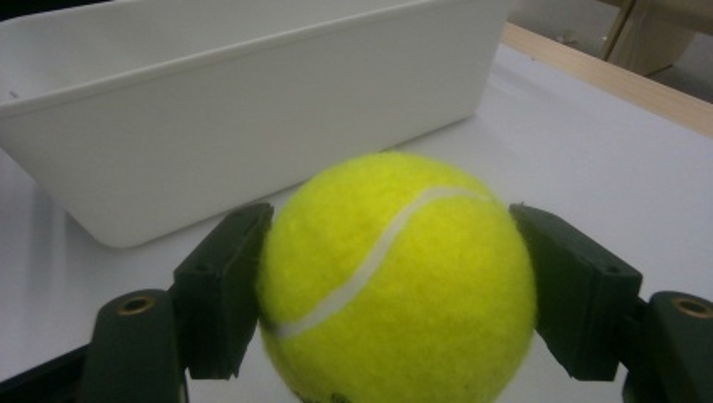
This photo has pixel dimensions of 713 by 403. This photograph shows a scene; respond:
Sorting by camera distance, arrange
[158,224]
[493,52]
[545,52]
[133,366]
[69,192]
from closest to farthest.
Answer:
[133,366] < [69,192] < [158,224] < [493,52] < [545,52]

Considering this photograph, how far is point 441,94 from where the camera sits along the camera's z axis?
0.779 feet

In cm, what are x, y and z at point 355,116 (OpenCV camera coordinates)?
(0.0, -4.9, 21.3)

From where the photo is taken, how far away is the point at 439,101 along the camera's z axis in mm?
242

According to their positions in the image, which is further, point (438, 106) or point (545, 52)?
point (545, 52)

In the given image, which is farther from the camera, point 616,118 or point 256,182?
point 616,118

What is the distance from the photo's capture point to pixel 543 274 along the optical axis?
7.2 cm

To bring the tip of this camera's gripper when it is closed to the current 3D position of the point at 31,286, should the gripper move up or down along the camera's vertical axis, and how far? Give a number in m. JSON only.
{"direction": "down", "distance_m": 0.037}

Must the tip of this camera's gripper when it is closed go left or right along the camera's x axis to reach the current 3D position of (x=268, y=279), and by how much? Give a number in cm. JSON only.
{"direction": "left", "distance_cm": 2.5}

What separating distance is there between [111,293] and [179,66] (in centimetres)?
11.7

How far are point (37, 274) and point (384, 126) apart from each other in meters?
0.206

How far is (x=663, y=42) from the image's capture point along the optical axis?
59.40 inches

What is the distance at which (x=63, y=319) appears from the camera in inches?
6.73

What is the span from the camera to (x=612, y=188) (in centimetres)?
22.3

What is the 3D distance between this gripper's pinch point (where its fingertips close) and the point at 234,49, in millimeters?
101

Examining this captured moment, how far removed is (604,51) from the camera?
1439 mm

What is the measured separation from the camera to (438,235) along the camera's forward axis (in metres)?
0.058

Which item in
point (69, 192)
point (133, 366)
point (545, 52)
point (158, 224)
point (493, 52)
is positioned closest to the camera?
point (133, 366)

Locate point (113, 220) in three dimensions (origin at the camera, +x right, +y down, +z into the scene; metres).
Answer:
(-0.118, 0.010, 0.177)

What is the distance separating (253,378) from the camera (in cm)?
15.1

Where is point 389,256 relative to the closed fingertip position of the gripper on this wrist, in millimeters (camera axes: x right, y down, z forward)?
(-4, 2, -56)

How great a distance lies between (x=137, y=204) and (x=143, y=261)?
0.035 metres

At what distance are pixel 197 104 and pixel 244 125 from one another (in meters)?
0.025

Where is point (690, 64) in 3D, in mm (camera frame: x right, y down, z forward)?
(1563, -639, 1701)

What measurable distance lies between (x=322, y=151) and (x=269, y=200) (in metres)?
0.043

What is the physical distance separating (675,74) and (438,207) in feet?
7.256

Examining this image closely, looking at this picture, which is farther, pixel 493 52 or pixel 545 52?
pixel 545 52
